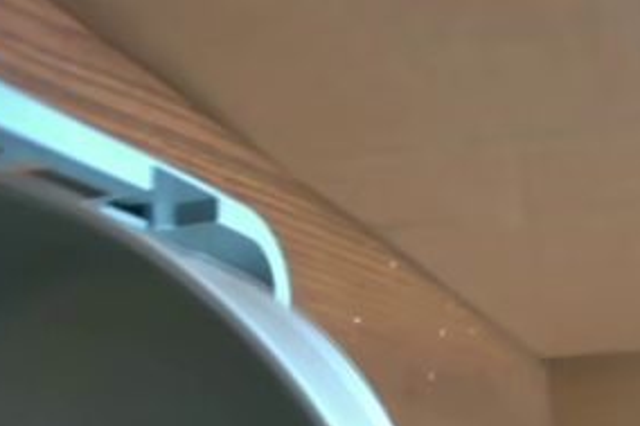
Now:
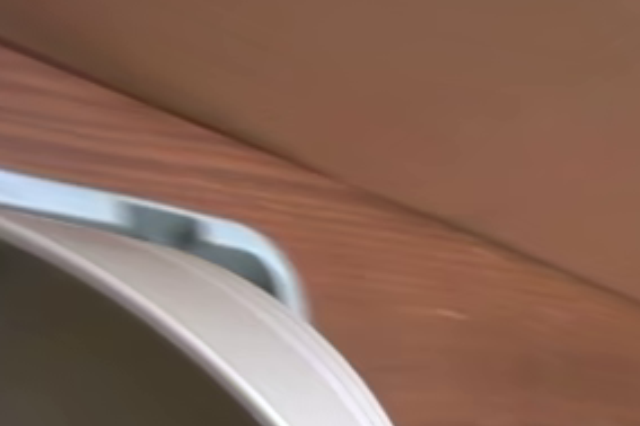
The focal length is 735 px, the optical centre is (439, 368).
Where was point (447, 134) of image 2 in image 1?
[405, 146]
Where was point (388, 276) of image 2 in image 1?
[309, 272]
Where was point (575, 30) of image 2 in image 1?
[565, 82]
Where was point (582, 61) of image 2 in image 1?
[558, 111]
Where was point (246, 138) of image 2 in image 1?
[201, 103]
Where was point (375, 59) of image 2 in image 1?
[370, 61]
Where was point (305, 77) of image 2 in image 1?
[291, 60]
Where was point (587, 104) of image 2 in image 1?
[544, 150]
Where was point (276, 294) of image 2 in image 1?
[273, 289]
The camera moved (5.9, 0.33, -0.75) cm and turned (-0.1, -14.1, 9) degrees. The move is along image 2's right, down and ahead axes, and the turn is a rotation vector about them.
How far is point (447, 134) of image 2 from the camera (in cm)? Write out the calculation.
In image 1: (405, 146)
Lens distortion: small
Without the rotation = (405, 146) rotated by (0.1, 14.1, -9) degrees = (552, 135)
Disparity in x = 552 - 447 = 105 px
Pixels from centre = 552 - 439 = 113 px
Depth = (focal length * move right - pixels from centre * move ahead) / disparity = (735 * 5.9 - 113 * (-0.75)) / 105 = (4336.5 - (-84.75)) / 105 = 4421.25 / 105 = 42.1 cm
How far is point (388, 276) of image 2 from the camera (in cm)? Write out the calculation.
In image 1: (309, 272)
Lens distortion: small
Without the rotation = (309, 272) rotated by (0.1, 14.1, -9) degrees = (477, 279)
Disparity in x = 477 - 388 = 89 px
Pixels from centre = 477 - 439 = 38 px
Depth = (focal length * move right - pixels from centre * move ahead) / disparity = (735 * 5.9 - 38 * (-0.75)) / 89 = (4336.5 - (-28.5)) / 89 = 4365 / 89 = 49.0 cm
